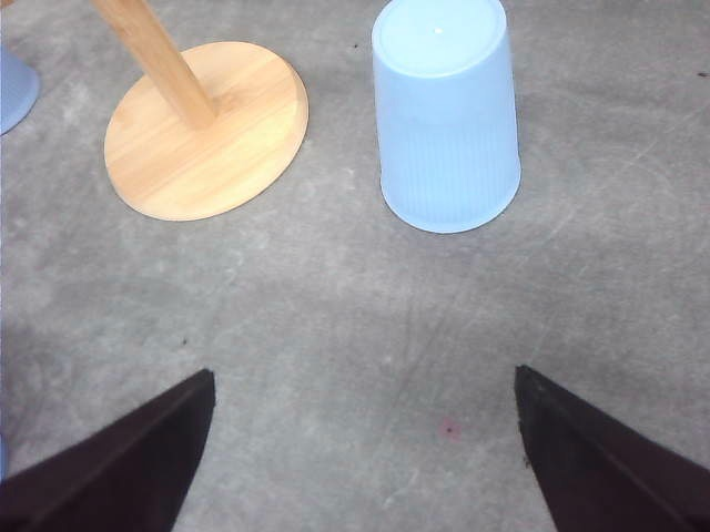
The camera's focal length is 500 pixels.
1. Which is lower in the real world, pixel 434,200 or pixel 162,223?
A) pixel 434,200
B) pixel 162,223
B)
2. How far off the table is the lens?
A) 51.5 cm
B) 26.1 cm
B)
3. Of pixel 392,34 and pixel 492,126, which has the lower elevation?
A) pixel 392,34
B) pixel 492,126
B)
